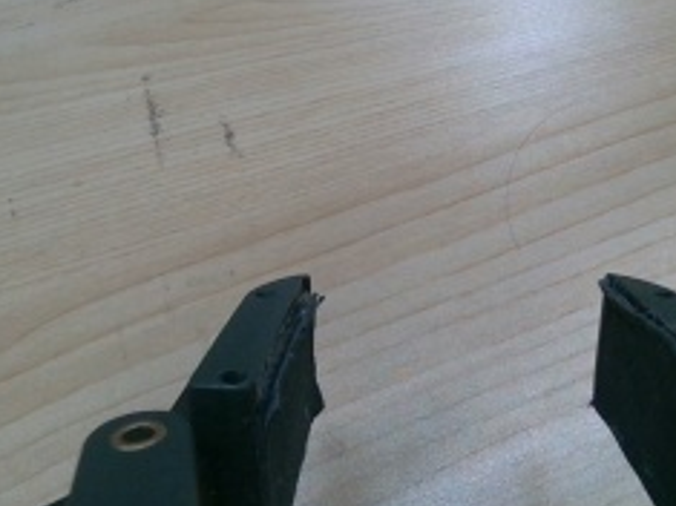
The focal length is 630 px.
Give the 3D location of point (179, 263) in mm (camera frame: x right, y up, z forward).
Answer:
(-41, -3, 168)

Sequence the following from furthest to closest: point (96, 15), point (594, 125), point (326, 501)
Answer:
1. point (96, 15)
2. point (594, 125)
3. point (326, 501)

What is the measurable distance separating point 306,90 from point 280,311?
0.416 ft

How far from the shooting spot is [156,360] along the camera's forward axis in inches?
5.97

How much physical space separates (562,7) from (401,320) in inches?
5.38

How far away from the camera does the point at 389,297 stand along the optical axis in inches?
6.10

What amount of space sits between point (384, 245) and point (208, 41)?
0.106 metres

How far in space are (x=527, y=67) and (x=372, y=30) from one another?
55mm

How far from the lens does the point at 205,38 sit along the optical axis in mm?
222

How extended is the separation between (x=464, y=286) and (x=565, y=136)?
61mm

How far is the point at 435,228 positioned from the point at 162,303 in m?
0.073

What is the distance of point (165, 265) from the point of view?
168 mm

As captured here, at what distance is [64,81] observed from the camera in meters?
0.215

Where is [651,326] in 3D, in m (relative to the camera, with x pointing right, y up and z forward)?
(0.042, -0.010, 0.081)

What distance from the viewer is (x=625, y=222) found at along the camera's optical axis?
161 mm

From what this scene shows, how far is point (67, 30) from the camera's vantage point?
23.2 cm

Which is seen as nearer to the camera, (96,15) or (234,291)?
(234,291)

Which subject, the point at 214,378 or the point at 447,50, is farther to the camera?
the point at 447,50

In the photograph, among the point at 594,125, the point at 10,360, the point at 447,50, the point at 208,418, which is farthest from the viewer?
the point at 447,50

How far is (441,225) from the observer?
166 millimetres

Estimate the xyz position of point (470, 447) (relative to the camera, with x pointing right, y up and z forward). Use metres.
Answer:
(0.029, -0.042, 0.131)

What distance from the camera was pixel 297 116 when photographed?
196 mm

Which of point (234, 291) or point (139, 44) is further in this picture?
point (139, 44)
